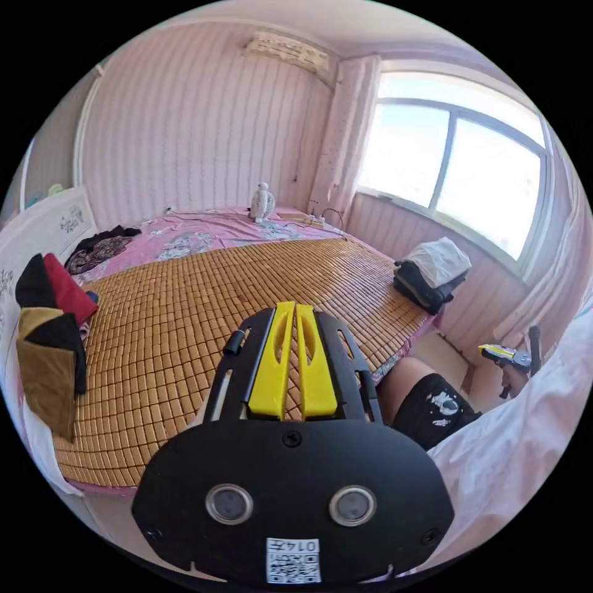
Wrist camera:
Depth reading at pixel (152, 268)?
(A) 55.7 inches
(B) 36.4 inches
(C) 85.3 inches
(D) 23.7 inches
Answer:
D
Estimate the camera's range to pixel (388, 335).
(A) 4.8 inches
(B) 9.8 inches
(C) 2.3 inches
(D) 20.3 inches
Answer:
D
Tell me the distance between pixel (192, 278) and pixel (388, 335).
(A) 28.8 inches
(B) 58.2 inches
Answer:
A
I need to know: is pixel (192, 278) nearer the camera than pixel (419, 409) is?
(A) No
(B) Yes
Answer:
A
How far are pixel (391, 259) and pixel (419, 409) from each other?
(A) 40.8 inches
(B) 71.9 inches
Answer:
A
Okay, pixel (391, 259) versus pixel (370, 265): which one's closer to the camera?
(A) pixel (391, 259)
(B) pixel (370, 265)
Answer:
B
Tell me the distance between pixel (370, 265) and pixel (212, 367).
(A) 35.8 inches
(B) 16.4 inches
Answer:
A
